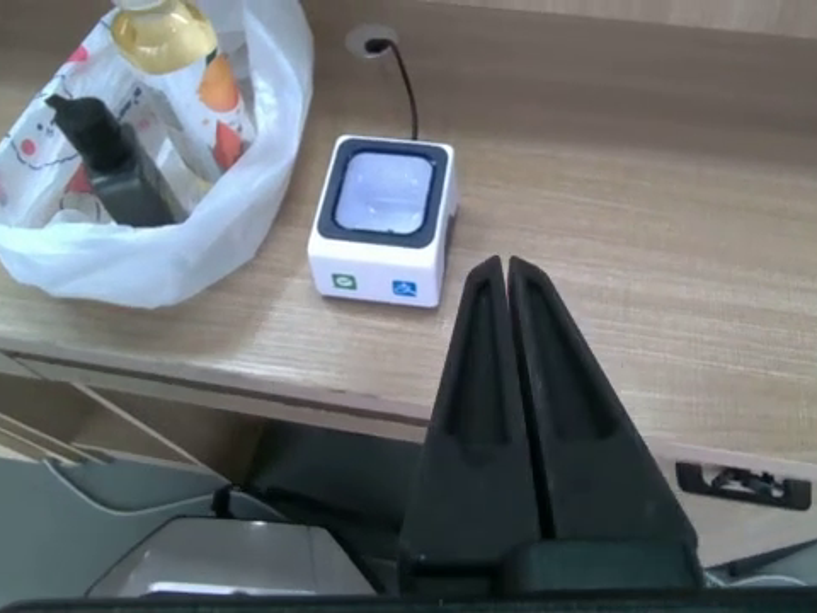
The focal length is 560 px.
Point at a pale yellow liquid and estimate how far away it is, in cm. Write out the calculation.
Pixel: (164, 34)
Endpoints: (119, 47), (211, 27)
Apparent size = sqrt((211 - 119)^2 + (47 - 27)^2) = 94 px
True size ≈ 6.1 cm
Distance from the camera = focal length * true size / apparent size = 560 * 6.1 / 94 = 36.3 cm
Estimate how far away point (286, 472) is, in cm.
102.5
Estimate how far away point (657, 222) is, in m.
0.459
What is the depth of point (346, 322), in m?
0.408
